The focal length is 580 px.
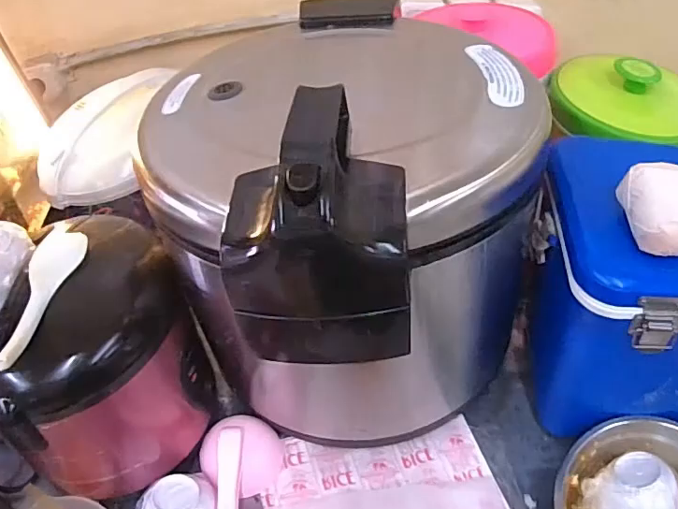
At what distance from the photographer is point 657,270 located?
434 mm

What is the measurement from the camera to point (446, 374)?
0.607 metres

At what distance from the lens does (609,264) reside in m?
0.444

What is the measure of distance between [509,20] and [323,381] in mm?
544

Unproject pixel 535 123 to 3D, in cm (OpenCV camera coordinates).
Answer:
(16.0, -11.6, 45.9)

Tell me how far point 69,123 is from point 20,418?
0.450m

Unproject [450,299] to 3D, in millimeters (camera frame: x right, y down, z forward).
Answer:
(108, 43, 552)

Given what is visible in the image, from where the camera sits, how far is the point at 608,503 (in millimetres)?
491

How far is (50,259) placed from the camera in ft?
1.651

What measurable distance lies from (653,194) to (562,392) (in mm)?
235

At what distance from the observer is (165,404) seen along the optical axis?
1.874ft

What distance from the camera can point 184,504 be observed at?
520 millimetres

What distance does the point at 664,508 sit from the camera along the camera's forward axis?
0.464 m

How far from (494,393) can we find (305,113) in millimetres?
445

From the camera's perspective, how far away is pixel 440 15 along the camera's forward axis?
30.36 inches

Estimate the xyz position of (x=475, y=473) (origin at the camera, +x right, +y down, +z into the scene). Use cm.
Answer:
(14.9, 23.7, 58.6)

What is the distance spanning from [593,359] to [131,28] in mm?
900
